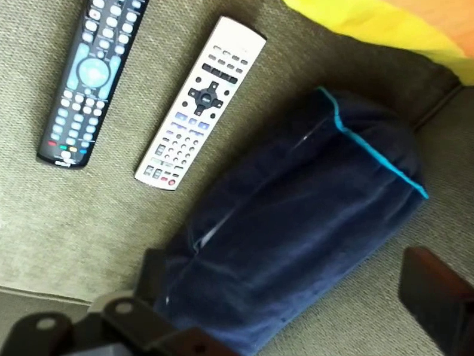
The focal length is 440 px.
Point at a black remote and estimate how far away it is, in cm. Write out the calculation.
Location: (112, 15)
Edges: (66, 62), (117, 81)
Apparent size = √((117 - 66)² + (81 - 62)²) = 54 px
True size ≈ 4.5 cm
Distance = focal length · true size / apparent size = 440 · 4.5 / 54 = 36.7 cm
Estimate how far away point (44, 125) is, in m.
0.424
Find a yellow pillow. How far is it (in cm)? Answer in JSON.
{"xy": [342, 8], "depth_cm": 38.6}
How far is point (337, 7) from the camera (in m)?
0.385
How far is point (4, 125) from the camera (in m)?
0.414
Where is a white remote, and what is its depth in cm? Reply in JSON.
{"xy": [234, 45], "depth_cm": 40.0}
